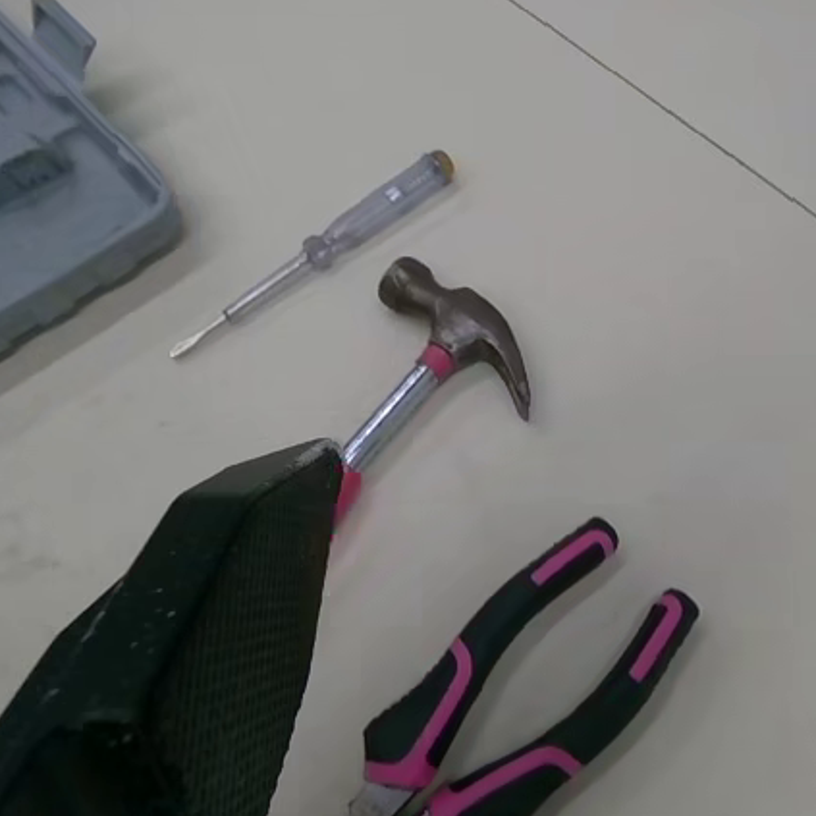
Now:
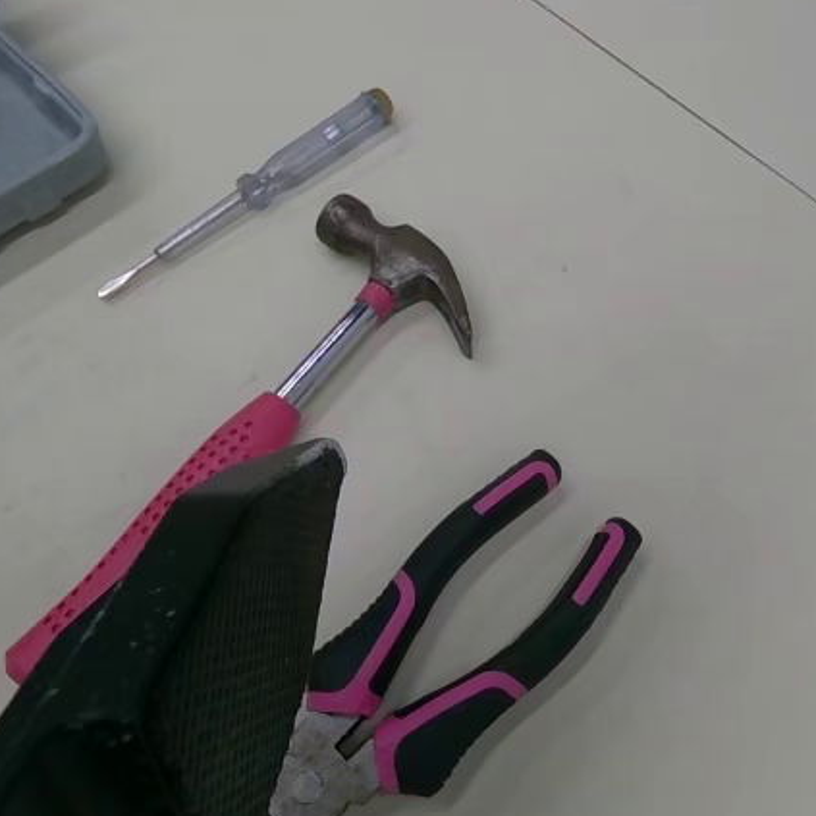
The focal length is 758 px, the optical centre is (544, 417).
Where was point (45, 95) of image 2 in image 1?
[127, 162]
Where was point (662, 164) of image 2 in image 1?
[719, 224]
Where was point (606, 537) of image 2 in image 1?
[663, 609]
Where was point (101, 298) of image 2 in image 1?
[172, 358]
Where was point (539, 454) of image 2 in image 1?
[595, 522]
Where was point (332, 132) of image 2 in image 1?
[395, 193]
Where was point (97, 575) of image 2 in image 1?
hidden
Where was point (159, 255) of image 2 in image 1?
[227, 316]
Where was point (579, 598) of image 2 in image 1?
[636, 674]
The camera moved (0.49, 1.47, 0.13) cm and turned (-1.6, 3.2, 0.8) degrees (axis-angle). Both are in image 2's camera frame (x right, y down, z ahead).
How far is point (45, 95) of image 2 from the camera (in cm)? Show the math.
Match in image 1: (127, 162)
Lens distortion: small
With the camera's turn undone = (127, 162) rotated by (1.6, -3.2, -0.8) degrees = (62, 136)
Parallax in y = 136 - 95 = 41 px
Pixels from centre = 136 - 417 = -281 px
Depth = (focal length * move down - pixels from centre * move ahead) / parallax = (758 * 1.47 - (-281) * 0.13) / 41 = (1114.26 - (-36.53)) / 41 = 1150.79 / 41 = 28.1 cm
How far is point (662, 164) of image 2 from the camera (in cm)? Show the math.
Match in image 1: (719, 224)
Lens distortion: small
With the camera's turn undone = (719, 224) rotated by (1.6, -3.2, -0.8) degrees = (673, 201)
Parallax in y = 201 - 164 = 37 px
Pixels from centre = 201 - 417 = -216 px
Depth = (focal length * move down - pixels from centre * move ahead) / parallax = (758 * 1.47 - (-216) * 0.13) / 37 = (1114.26 - (-28.08)) / 37 = 1142.34 / 37 = 30.9 cm
